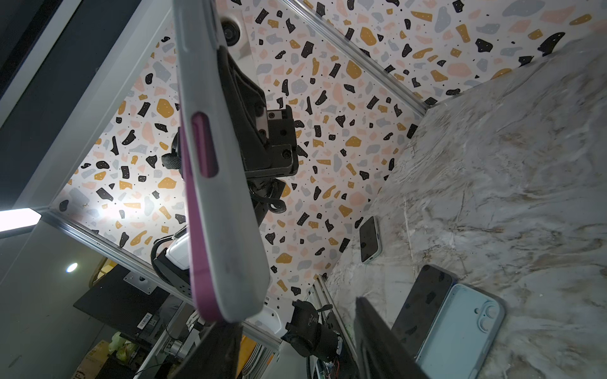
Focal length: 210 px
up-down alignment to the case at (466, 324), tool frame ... 0.22 m down
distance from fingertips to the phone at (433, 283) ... 0.39 m
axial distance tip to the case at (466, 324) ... 0.13 m
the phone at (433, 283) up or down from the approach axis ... down
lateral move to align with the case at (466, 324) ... 0.25 m right
